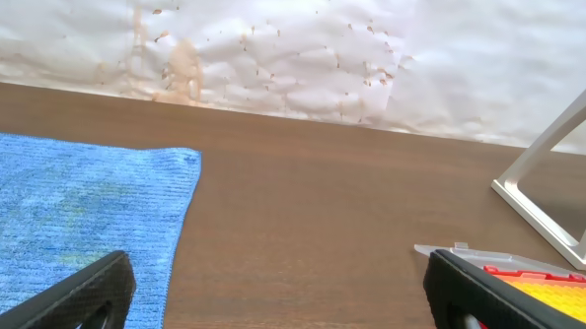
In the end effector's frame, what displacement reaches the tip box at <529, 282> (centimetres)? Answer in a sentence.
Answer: For the jaws to reach the tip box at <529, 282>, they need to travel 20.7 centimetres to the right, 14.0 centimetres down and 13.1 centimetres forward.
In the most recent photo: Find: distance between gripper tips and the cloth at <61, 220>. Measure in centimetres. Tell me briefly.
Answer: Distance from the fingertips to the cloth at <61, 220>: 29.8 centimetres.
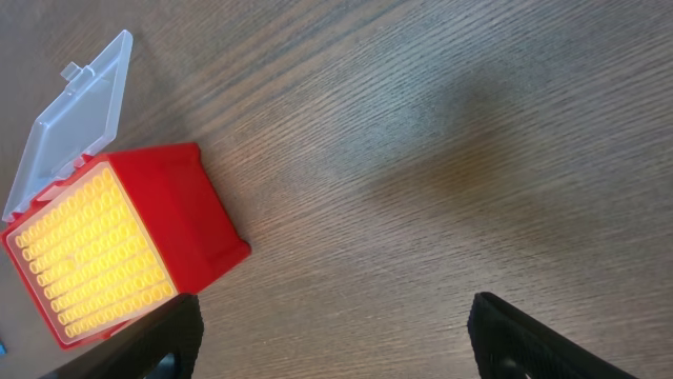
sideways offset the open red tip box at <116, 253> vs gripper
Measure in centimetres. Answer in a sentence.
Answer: With respect to the gripper tips, the lateral displacement of the open red tip box at <116, 253> is 12.0 centimetres to the left.
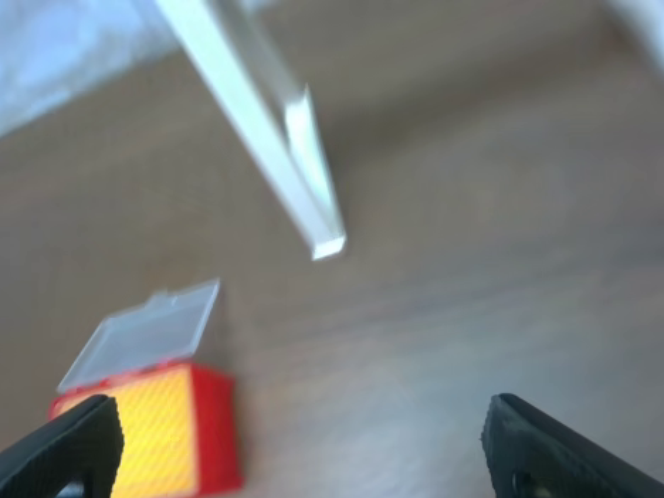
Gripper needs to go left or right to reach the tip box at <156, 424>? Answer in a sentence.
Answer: The side of the gripper that the tip box at <156, 424> is on is the left.
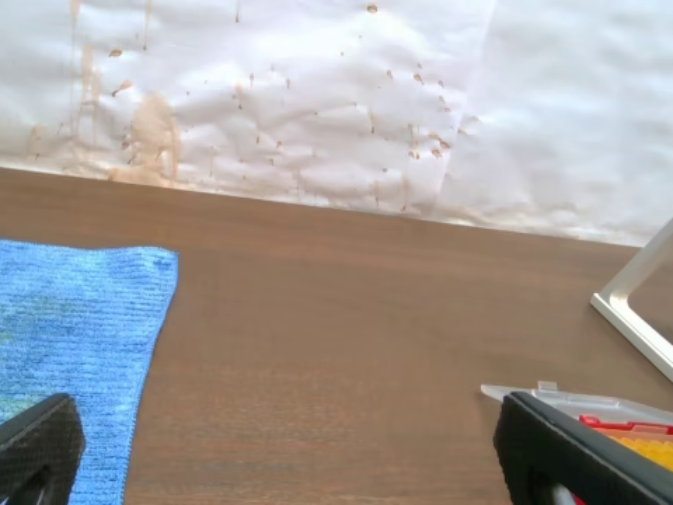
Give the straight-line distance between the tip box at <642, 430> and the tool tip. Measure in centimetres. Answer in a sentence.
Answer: Distance from the claw tips to the tip box at <642, 430> is estimated at 36.7 centimetres.
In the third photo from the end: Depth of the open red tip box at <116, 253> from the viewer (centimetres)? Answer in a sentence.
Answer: Along the camera's viewing axis, the open red tip box at <116, 253> is 18.5 centimetres out.
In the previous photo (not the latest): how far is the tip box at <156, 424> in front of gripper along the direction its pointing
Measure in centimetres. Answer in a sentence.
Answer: Projected onto the approach axis, the distance from the fingertips to the tip box at <156, 424> comes to 14.2 centimetres.
